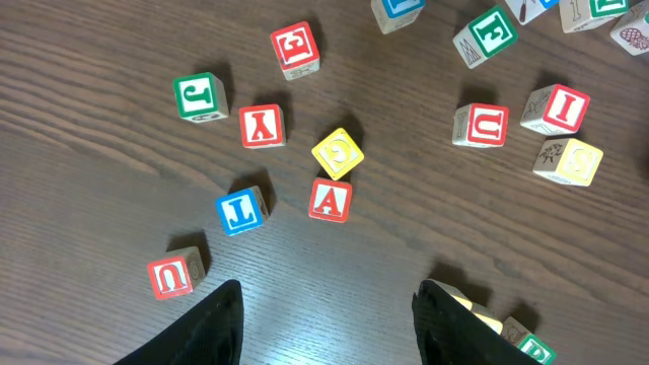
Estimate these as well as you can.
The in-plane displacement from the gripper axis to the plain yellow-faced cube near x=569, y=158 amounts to 189 mm to the right and 23 mm down.
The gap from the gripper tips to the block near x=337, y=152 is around 166 mm.
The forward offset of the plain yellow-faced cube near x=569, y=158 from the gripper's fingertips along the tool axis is 166 mm.
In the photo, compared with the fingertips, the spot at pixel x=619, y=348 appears lower.
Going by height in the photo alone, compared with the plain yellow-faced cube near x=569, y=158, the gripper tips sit lower.
